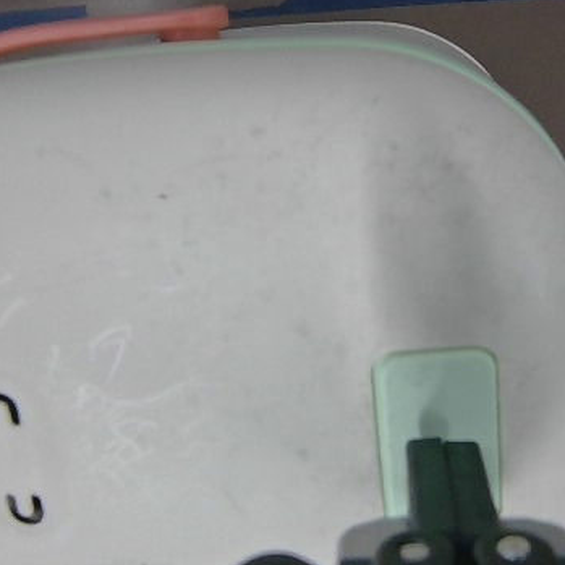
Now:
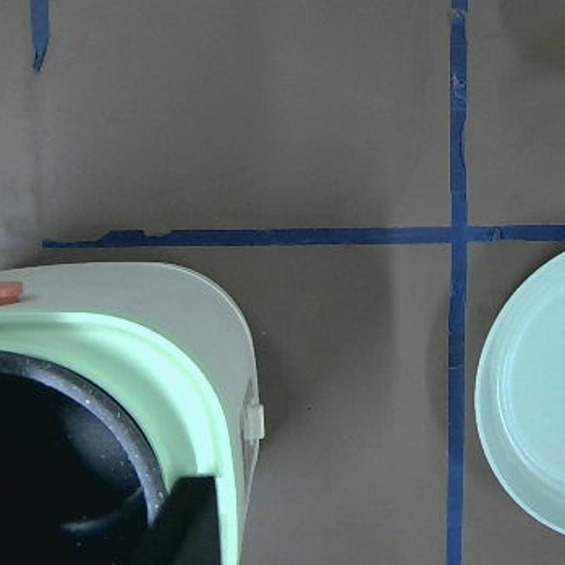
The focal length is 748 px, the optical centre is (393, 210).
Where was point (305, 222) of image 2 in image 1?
out of view
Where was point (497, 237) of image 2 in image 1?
out of view
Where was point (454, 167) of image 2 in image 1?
out of view
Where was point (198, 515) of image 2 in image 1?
on the gripper
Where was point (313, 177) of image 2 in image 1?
out of view
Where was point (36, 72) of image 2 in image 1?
out of view
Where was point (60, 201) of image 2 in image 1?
out of view
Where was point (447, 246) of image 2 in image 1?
out of view
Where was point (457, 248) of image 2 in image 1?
out of view
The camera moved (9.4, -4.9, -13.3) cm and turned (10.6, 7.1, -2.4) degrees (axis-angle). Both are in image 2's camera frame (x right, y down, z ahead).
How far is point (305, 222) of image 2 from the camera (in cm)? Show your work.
In image 1: out of view, so can't triangulate
Depth by eye: about 45.6 cm
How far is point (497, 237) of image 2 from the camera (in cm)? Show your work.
In image 1: out of view, so can't triangulate
Depth by eye: about 46.4 cm
